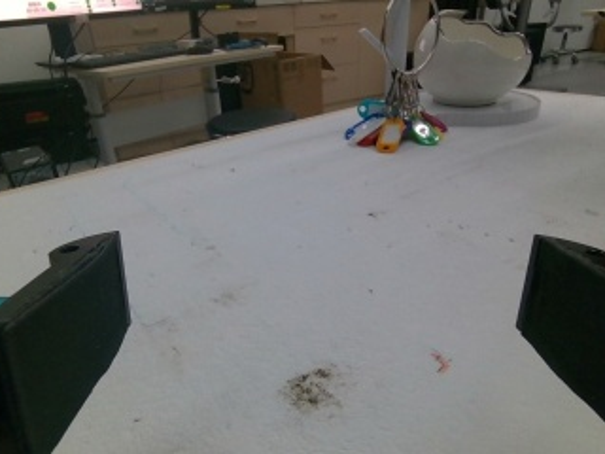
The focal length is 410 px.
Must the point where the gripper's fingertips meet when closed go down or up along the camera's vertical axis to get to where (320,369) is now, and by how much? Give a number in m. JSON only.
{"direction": "down", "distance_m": 0.053}

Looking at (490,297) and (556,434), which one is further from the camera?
(490,297)

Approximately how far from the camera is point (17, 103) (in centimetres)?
173.7

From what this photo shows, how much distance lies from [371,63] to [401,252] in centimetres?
283.1

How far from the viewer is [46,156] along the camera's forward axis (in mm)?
1617

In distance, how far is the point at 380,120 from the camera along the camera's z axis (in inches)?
18.86

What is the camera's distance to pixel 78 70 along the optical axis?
155.1 centimetres

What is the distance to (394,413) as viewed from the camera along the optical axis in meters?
0.15

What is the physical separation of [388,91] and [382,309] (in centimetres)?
32.1

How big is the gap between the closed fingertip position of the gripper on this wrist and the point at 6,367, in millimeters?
76

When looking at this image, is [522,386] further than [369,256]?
No

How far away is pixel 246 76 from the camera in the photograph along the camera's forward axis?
2.23 m

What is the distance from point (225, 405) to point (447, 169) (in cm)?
31.5

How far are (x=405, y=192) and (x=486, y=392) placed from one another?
0.21m

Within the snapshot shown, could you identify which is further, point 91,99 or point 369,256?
point 91,99

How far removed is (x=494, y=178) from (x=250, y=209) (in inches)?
8.50

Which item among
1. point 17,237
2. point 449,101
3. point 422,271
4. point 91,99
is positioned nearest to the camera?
point 422,271

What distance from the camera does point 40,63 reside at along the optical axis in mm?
2122

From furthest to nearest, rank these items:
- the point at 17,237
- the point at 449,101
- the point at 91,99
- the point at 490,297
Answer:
the point at 91,99 > the point at 449,101 > the point at 17,237 > the point at 490,297

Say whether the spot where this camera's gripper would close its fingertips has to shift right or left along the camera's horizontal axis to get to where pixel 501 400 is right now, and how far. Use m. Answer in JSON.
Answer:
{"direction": "right", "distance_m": 0.072}

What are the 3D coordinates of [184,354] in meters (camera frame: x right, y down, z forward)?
(-0.054, 0.058, 0.184)

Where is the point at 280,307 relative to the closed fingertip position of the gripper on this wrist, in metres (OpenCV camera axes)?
(-0.015, 0.034, 0.100)

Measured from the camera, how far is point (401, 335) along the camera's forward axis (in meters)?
0.19

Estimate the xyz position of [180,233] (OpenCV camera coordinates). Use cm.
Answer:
(-8.9, 0.5, 29.4)

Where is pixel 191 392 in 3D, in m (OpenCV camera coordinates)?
(-0.045, 0.067, 0.164)

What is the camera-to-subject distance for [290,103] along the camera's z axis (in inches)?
86.67

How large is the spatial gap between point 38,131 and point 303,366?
6.867ft
